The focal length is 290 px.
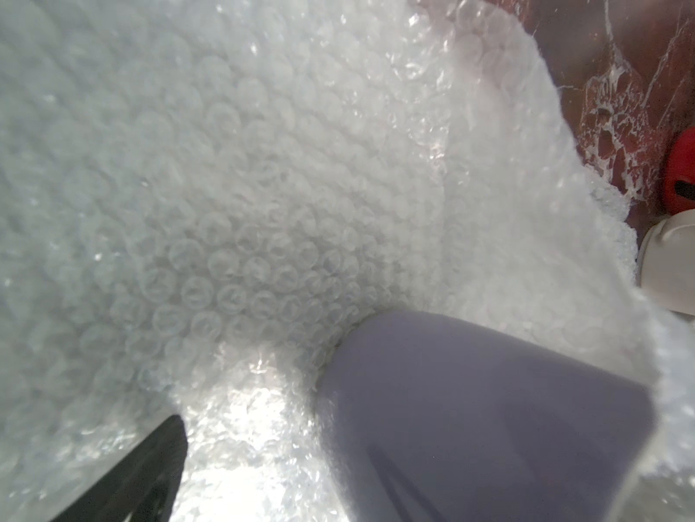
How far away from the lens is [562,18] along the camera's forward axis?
19.1 cm

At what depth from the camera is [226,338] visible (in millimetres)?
93

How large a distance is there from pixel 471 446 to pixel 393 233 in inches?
3.06

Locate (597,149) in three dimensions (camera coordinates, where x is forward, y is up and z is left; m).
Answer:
(0.237, 0.079, -0.188)

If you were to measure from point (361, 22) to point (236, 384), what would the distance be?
12.6 cm

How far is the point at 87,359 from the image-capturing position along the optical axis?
73 mm

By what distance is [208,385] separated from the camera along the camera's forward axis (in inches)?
3.64

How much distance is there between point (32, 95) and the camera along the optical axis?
0.060 m

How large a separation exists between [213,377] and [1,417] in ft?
0.163

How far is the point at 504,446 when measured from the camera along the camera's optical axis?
67mm

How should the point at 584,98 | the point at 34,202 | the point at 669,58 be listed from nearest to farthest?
the point at 34,202 → the point at 584,98 → the point at 669,58

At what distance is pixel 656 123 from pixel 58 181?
423 millimetres

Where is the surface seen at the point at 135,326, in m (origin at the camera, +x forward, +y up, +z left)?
(0.078, -0.018, 0.061)

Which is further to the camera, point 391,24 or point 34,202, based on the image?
point 391,24

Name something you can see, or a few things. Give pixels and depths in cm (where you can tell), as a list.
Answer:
- white mug (693, 266)
- marble table (652, 68): 26.4 cm
- lavender mug (494, 416)

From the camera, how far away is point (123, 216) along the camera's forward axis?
0.073m

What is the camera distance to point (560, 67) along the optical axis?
0.647 ft

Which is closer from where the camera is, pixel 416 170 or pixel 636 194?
pixel 416 170
